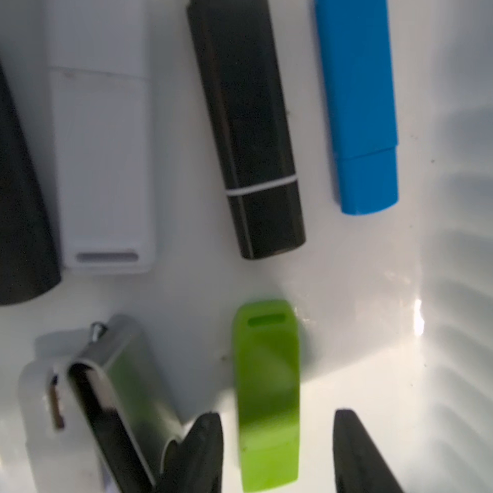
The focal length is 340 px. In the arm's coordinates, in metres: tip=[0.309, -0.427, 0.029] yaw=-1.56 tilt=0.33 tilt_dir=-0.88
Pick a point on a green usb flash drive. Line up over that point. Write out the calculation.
Green usb flash drive: at (267, 369)
Going straight down, the gripper lands at: (279, 396)
Gap right in the image ≈ -0.003 m
Gap up in the image ≈ 0.009 m
Image right, in the arm's axes = (cos(yaw), sin(yaw)) = (cos(-1.56), sin(-1.56)) = (0.011, -1.000)
Image up, in the arm's axes = (-sin(yaw), cos(yaw)) = (1.000, 0.011)
Move = gap right * image right + gap up * image up = -0.003 * (0.011, -1.000) + 0.009 * (1.000, 0.011) = (0.009, 0.003) m
Goal = tip + move = (0.309, -0.427) + (0.009, 0.003) = (0.318, -0.424) m
Distance to move = sqrt(0.009^2 + 0.003^2) = 0.009 m
Lined up to begin with (within 0.02 m)? 0.009 < 0.02, so yes
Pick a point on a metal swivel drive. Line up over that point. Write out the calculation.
Metal swivel drive: at (115, 394)
Going straight down, the gripper lands at: (279, 396)
Gap right in the image ≈ -0.041 m
Gap up in the image ≈ 0.013 m
Image right, in the arm's axes = (cos(yaw), sin(yaw)) = (cos(-1.56), sin(-1.56)) = (0.011, -1.000)
Image up, in the arm's axes = (-sin(yaw), cos(yaw)) = (1.000, 0.011)
Move = gap right * image right + gap up * image up = -0.041 * (0.011, -1.000) + 0.013 * (1.000, 0.011) = (0.013, 0.041) m
Goal = tip + move = (0.309, -0.427) + (0.013, 0.041) = (0.322, -0.386) m
Distance to move = sqrt(0.013^2 + 0.041^2) = 0.043 m
Lined up to begin with (within 0.02 m)? 0.043 >= 0.02, so no
